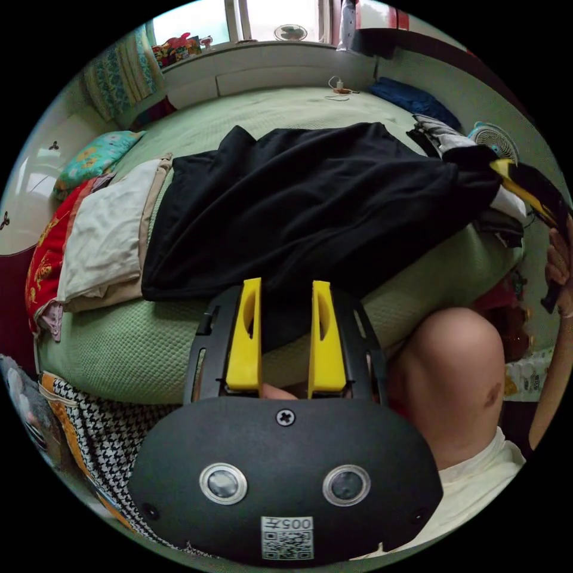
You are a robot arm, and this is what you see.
Does the surface at <167, 261> appear deeper in the image than the surface at <318, 439>?
yes
Which object lies further away from the lens, the surface at <173, 199> or the surface at <178, 339>?
surface at <173, 199>
Find the distance between the surface at <195, 289> and the surface at <318, 439>. (Unit: cm) Leave out the unit.
20.9
